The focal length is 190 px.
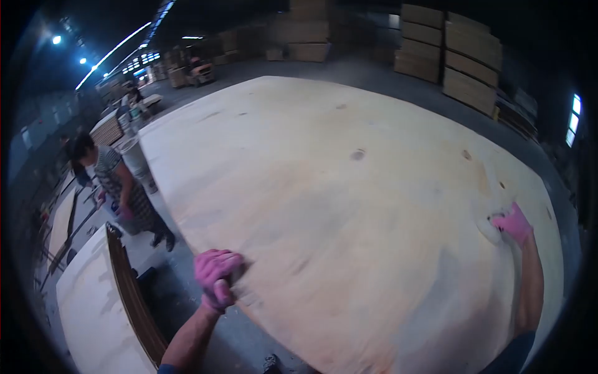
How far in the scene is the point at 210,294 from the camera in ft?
0.876

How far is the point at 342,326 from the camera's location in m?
0.228

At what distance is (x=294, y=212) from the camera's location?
0.420 m

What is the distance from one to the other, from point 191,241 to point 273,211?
7.98 inches

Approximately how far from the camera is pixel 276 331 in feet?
0.748

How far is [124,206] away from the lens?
1.129 metres

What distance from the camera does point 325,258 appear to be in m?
0.326

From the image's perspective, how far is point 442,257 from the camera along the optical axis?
0.939 ft

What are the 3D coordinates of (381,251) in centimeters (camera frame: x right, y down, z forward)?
(15.3, 13.2, 32.1)

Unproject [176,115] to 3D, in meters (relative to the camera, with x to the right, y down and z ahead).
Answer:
(-0.774, -0.415, 0.960)

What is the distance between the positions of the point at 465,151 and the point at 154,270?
2.517 metres

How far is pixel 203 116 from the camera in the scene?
0.868 m

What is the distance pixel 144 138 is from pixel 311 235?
1.088 meters

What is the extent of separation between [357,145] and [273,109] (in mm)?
457

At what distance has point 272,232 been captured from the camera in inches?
14.96

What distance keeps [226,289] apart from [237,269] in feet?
0.169

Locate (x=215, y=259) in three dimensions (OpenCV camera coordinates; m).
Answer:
(-0.154, 0.142, 0.303)
